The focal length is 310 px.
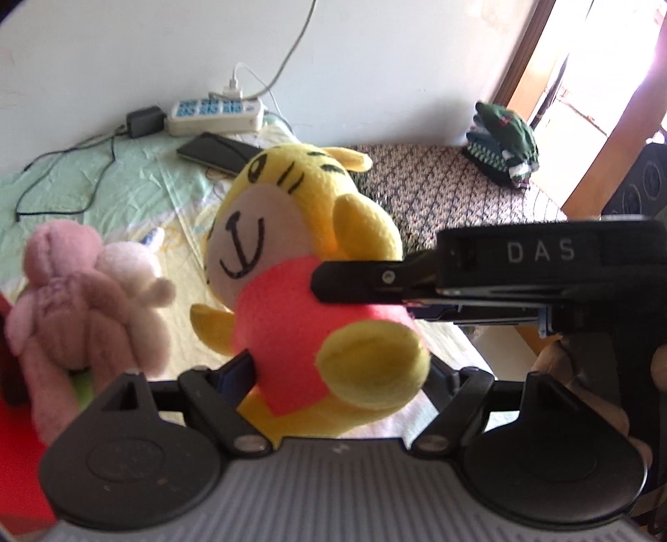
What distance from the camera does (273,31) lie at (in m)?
0.46

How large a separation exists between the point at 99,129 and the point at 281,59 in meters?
0.39

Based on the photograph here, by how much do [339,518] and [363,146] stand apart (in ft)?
2.81

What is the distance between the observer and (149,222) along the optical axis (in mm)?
311

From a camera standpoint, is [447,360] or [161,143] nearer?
[447,360]

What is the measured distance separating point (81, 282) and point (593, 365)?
0.915ft

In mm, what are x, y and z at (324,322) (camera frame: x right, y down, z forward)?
(-8, 18, 122)

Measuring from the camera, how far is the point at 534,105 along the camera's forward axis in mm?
1052

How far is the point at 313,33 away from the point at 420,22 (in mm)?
310

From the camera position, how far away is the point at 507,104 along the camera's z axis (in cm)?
95.9

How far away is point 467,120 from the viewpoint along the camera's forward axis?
1.00 metres

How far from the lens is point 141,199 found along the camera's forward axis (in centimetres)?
33.0

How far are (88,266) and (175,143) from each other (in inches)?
13.61

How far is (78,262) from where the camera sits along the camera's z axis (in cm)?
15.3

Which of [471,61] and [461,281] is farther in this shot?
[471,61]

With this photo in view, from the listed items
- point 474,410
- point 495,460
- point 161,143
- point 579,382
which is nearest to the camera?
point 495,460

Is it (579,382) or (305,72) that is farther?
(305,72)

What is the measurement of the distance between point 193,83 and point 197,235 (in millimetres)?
373

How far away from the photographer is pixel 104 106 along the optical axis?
0.37 m

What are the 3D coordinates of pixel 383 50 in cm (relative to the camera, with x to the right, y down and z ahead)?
(9.6, -56.6, 61.7)

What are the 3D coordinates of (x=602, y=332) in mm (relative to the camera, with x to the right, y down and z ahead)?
(96, 20, 85)

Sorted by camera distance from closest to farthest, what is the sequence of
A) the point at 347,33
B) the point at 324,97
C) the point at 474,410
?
the point at 474,410 → the point at 347,33 → the point at 324,97

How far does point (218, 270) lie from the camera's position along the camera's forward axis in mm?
155
